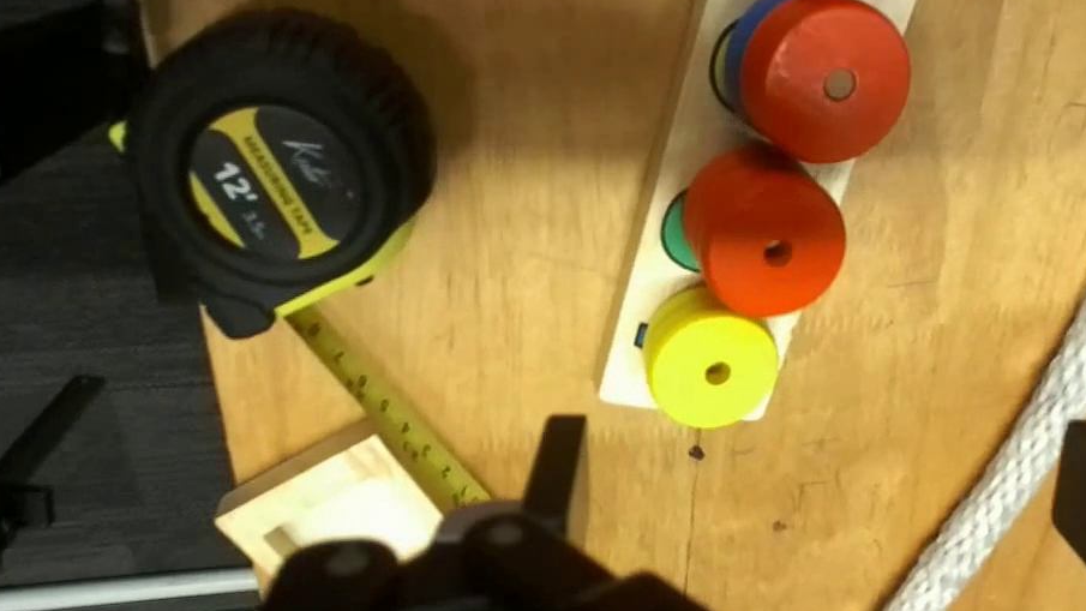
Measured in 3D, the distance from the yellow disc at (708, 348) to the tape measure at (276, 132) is 119 mm.
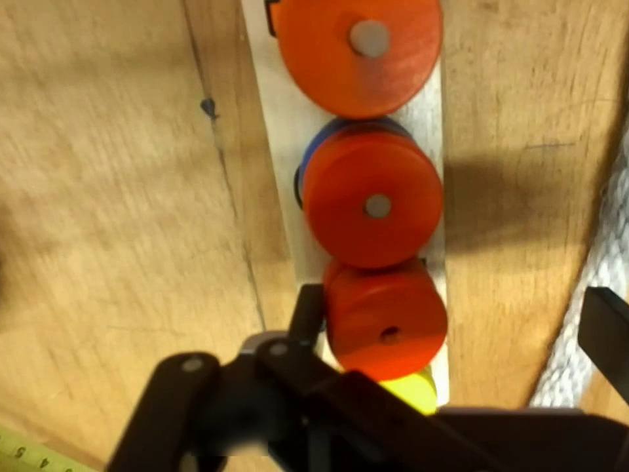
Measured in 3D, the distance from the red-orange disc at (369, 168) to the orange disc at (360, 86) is 21 mm.
